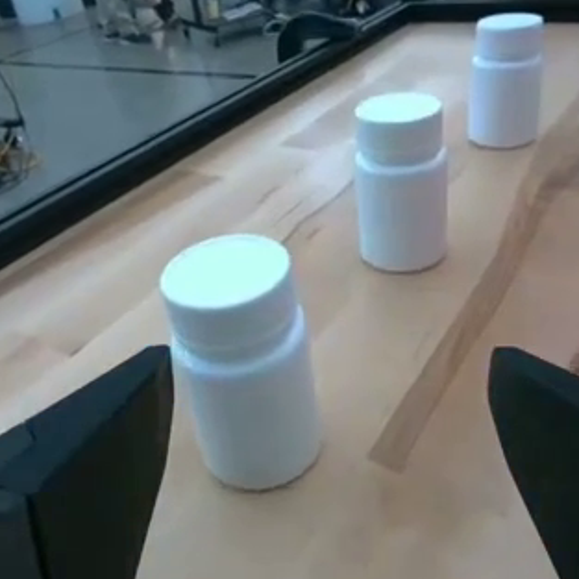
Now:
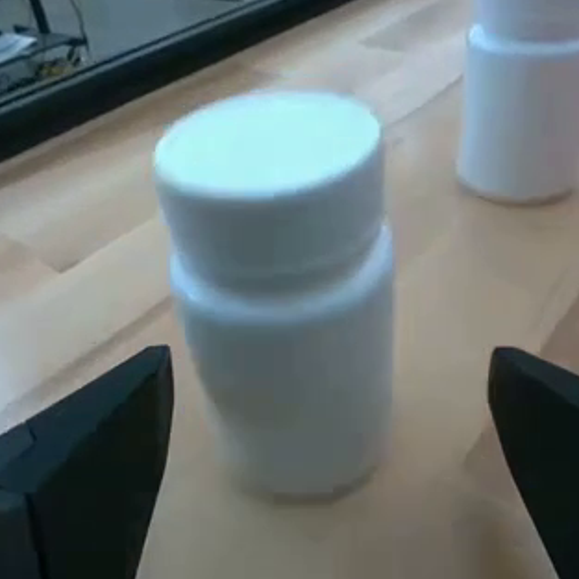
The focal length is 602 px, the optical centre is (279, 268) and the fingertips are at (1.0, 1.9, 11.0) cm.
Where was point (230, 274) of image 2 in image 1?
[210, 350]
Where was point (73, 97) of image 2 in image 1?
[47, 215]
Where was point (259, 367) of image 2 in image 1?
[232, 402]
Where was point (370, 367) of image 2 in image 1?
[299, 397]
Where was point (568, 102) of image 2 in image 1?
[427, 202]
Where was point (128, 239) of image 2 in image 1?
[119, 326]
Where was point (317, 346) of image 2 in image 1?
[264, 388]
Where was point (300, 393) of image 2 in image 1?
[257, 416]
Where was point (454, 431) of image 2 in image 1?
[362, 437]
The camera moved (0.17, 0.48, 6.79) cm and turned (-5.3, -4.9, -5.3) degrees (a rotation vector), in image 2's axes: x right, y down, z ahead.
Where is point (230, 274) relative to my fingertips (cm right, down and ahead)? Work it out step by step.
Match in image 1: (210, 350)
Lens distortion: small
Without the rotation = (210, 350) rotated by (5.3, 4.9, 5.3) degrees = (257, 289)
Parallax in x = 257 − 230 = 27 px
Pixels from centre = 257 − 279 = -22 px
Depth = (focal length × move right − pixels from centre × move ahead) ÷ parallax = (602 × 0.17 − (-22) × 6.79) ÷ 27 = (102.34 − (-149.38)) ÷ 27 = 251.72 ÷ 27 = 9.3 cm
Right of the camera = (x − centre x) × depth ÷ focal length = (230 − 279) × 9.3 ÷ 602 = -0.8 cm
Down from the camera = (y − centre y) × depth ÷ focal length = (274 − 268) × 9.3 ÷ 602 = 0.1 cm
Offset = (right, down, depth) − fingertips = (-0.8, 0.1, 9.3) − (1.0, 1.9, 11.0) = (-1.8, -1.8, -1.7) cm
Between the fingers? no
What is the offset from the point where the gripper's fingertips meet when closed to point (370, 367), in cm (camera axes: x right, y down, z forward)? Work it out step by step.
Match in image 1: (299, 397)
Lens distortion: small, but the shift is too small to rely on once the turn is undone
Depth ≈ 10.7 cm
Right of the camera = (x − centre x) × depth ÷ focal length = (370 − 279) × 10.7 ÷ 602 = 1.6 cm
Down from the camera = (y − centre y) × depth ÷ focal length = (367 − 268) × 10.7 ÷ 602 = 1.8 cm
Offset = (right, down, depth) − fingertips = (1.6, 1.8, 10.7) − (1.0, 1.9, 11.0) = (0.6, -0.1, -0.3) cm
Between the fingers? yes
